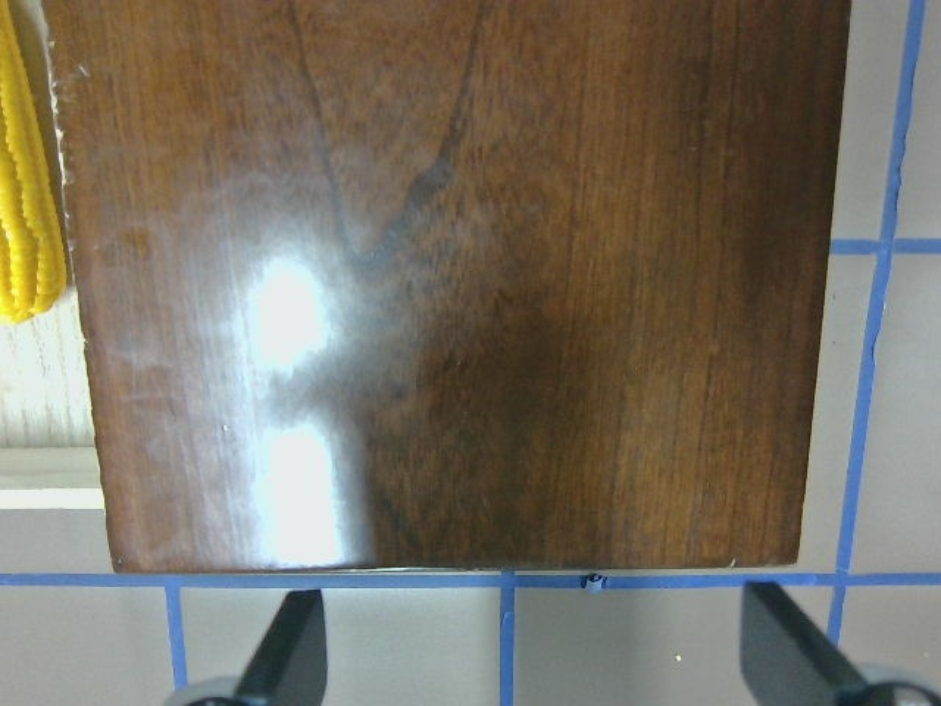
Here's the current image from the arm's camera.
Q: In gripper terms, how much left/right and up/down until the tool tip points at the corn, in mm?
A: 200 millimeters left; 90 millimeters up
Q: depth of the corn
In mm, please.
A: approximately 286 millimeters
